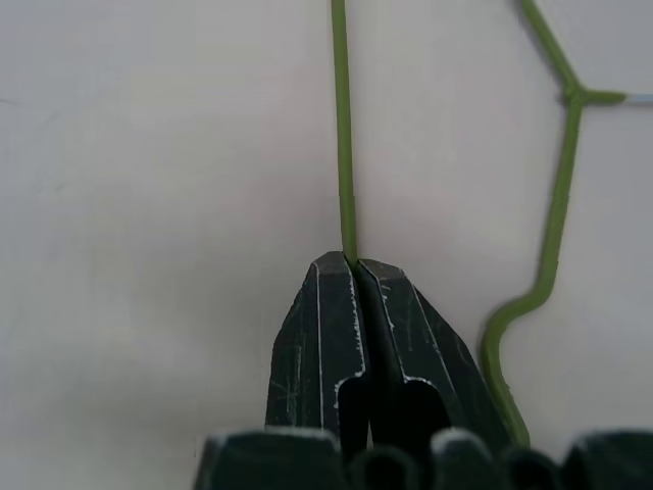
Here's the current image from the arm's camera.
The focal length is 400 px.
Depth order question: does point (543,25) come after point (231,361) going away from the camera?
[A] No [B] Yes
[B]
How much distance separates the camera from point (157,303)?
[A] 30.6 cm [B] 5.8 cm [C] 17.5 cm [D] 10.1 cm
[D]
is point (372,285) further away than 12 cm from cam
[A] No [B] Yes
[A]
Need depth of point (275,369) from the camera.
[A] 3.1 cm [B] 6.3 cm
[B]
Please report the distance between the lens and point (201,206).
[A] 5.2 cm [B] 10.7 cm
[B]
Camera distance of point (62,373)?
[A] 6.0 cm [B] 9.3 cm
[B]
